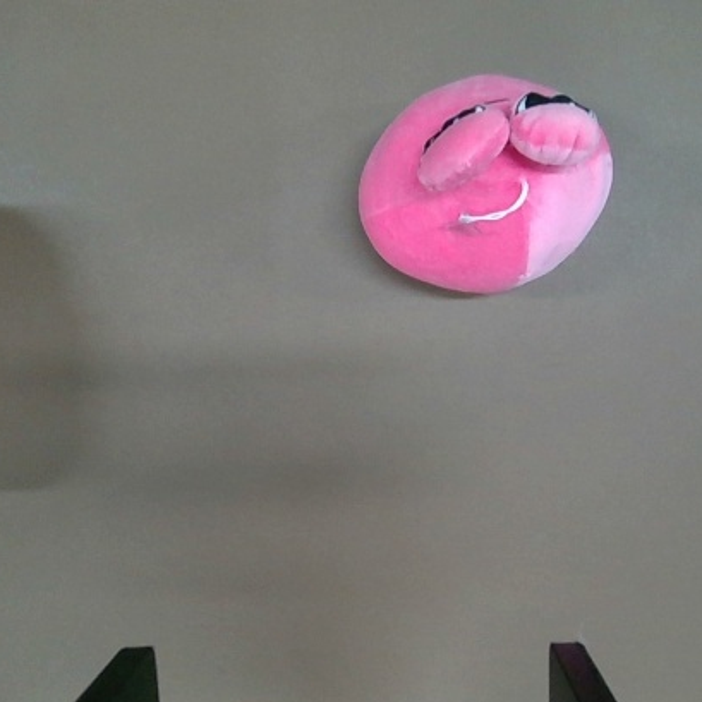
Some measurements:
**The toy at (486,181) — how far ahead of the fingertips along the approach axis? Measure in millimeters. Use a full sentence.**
Measured along the approach axis, the fingertips are short of the toy at (486,181) by 286 millimeters.

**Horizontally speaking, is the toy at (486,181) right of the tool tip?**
Yes.

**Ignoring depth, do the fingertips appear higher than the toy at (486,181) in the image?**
No.

